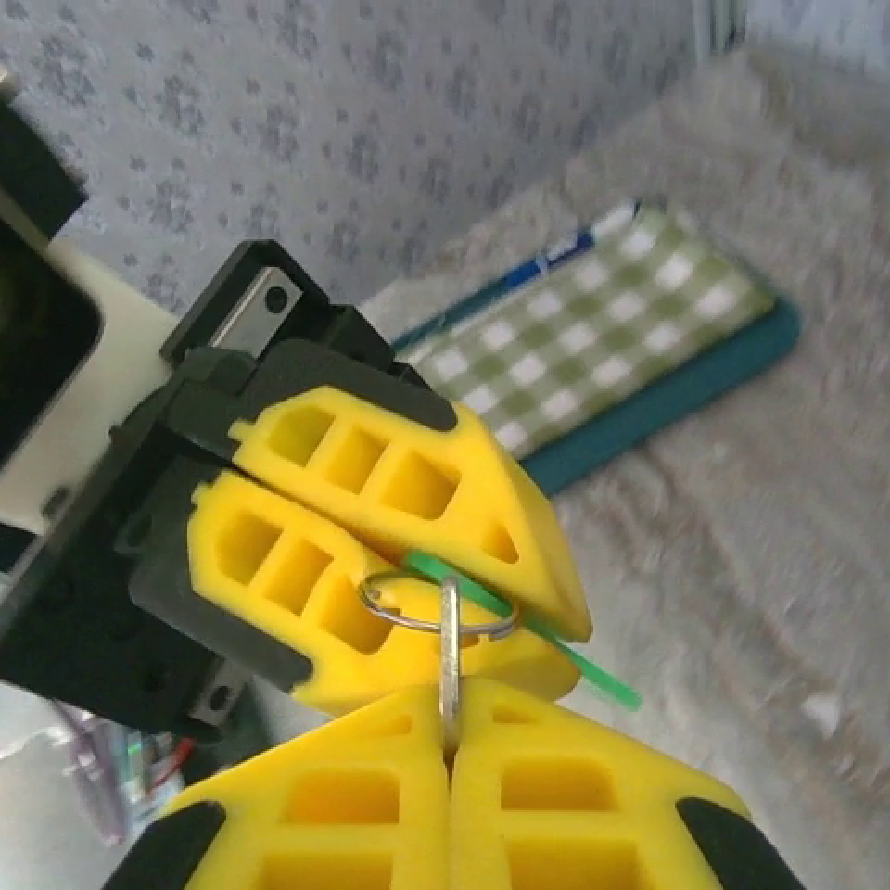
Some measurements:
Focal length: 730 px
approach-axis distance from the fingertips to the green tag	16 millimetres
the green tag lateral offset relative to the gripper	22 millimetres to the right
